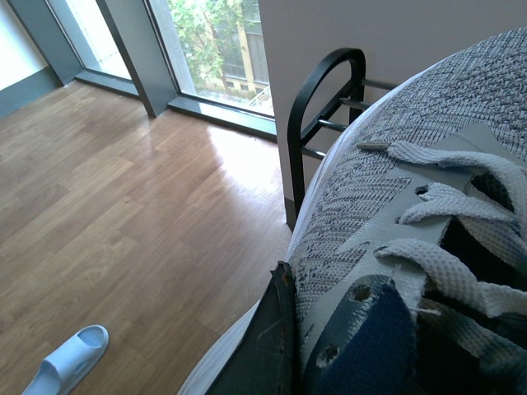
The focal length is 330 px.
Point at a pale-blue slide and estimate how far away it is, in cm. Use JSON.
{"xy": [69, 363], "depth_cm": 79.8}
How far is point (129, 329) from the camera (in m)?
0.91
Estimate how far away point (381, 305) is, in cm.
6.6
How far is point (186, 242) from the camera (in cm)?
110.8
